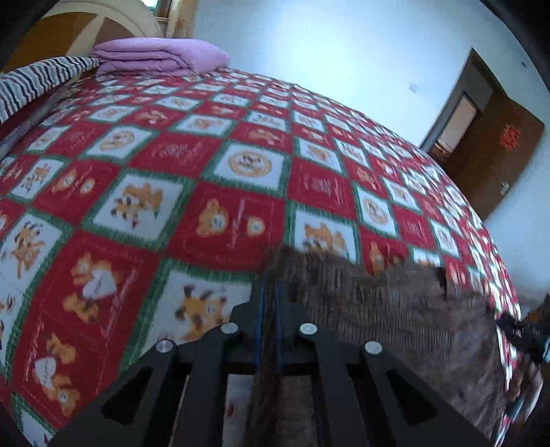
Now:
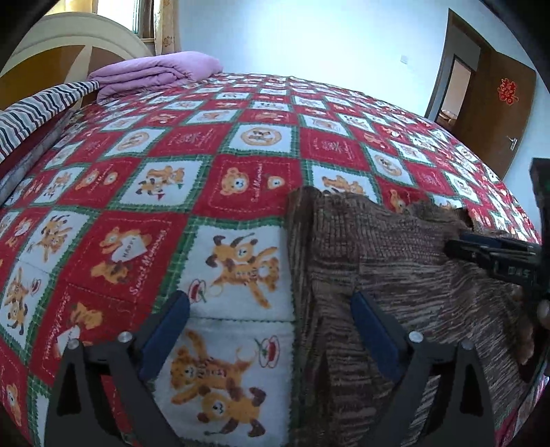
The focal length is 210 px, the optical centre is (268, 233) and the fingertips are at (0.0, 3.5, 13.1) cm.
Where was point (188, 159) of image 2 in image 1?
[168, 179]
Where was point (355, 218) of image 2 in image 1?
[330, 289]
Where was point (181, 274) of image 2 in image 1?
[150, 324]
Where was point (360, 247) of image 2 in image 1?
[329, 318]
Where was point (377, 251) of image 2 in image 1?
[344, 323]
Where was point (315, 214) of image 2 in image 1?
[289, 280]
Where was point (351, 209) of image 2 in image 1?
[328, 278]
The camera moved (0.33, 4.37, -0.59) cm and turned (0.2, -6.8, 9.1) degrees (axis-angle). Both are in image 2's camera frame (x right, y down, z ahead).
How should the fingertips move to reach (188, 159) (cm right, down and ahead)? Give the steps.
Match in image 1: (168, 179)
Lens distortion: too large to triangulate
Depth ≈ 21.5 cm
Right of the camera ≈ -9.2 cm
Down from the camera ≈ -8.4 cm
From the fingertips = (right, down, depth) − fingertips = (-9.2, -8.4, 21.5) − (0.0, 3.5, 13.1) = (-9.2, -11.9, 8.4) cm
Between the fingers? no
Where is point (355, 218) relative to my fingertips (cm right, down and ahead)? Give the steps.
Match in image 1: (330, 289)
Lens distortion: small
Without the rotation = (330, 289) rotated by (-0.2, 6.8, -9.1) degrees = (367, 279)
Parallax in y = 279 − 218 = 61 px
Pixels from centre = 279 − 233 = 46 px
Depth = (focal length × move down − pixels from centre × move ahead) / parallax = (210 × 4.37 − 46 × (-0.59)) / 61 = (917.7 − (-27.14)) / 61 = 944.84 / 61 = 15.5 cm
Right of the camera ≈ 6.8 cm
Down from the camera ≈ -1.1 cm
From the fingertips = (right, down, depth) − fingertips = (6.8, -1.1, 15.5) − (0.0, 3.5, 13.1) = (6.8, -4.6, 2.4) cm
Between the fingers? no
